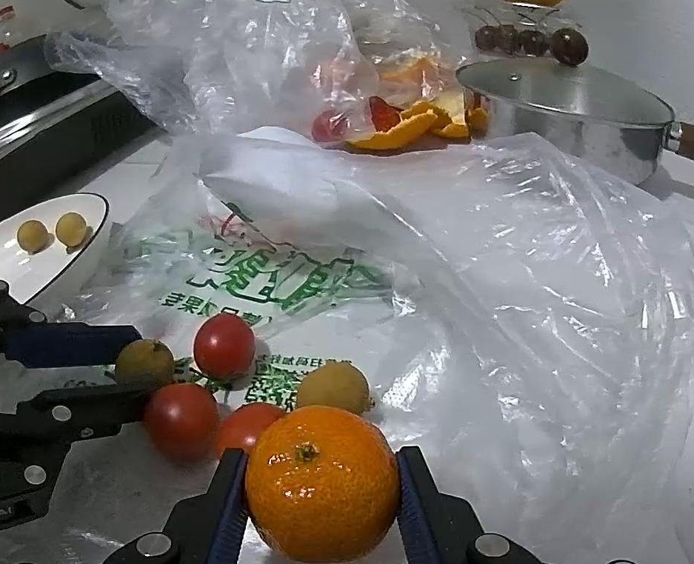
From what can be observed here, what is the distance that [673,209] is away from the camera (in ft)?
0.89

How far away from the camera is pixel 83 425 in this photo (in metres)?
0.13

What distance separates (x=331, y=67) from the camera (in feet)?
1.06

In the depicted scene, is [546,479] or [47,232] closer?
[546,479]

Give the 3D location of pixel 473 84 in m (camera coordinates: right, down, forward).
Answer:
(0.090, -0.143, 0.295)

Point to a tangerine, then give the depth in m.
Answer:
[321, 483], 0.091 m

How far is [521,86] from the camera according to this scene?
0.28m

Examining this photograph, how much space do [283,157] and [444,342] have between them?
110 millimetres

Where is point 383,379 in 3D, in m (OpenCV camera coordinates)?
(0.014, 0.038, 0.175)

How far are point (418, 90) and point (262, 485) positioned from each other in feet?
1.22

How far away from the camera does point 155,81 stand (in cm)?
39.1

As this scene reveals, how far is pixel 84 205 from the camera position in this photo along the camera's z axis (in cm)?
28.6

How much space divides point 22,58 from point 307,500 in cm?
63.6

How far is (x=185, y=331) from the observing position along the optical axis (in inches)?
8.28

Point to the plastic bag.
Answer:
(513, 314)

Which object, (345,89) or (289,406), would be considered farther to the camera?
(345,89)

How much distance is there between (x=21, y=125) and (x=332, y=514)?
46.7 centimetres

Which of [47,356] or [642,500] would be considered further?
[47,356]

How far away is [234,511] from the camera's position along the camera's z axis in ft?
0.29
